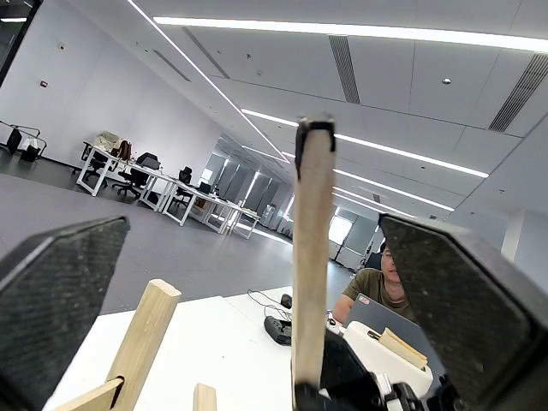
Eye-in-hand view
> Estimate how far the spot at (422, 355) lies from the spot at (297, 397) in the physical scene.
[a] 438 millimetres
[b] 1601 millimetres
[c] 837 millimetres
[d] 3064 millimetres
c
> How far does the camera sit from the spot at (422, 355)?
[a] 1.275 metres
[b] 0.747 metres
b
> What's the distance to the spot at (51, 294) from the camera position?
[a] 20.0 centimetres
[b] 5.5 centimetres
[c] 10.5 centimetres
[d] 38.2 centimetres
b
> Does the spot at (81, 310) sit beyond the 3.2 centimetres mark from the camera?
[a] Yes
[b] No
a
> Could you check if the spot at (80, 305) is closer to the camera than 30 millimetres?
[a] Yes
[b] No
b
